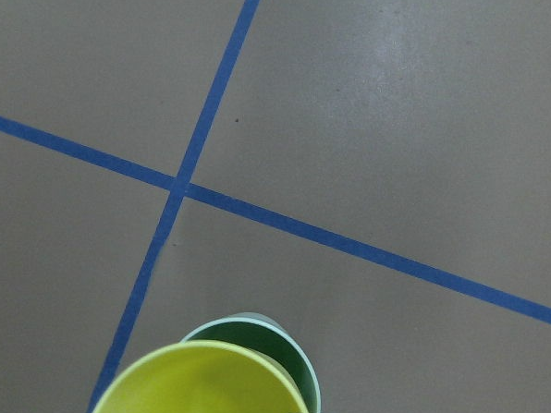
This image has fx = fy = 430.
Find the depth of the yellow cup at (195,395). approximately 20.3 cm
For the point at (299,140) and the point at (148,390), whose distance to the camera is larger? the point at (299,140)
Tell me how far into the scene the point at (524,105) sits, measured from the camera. approximately 30.5 cm
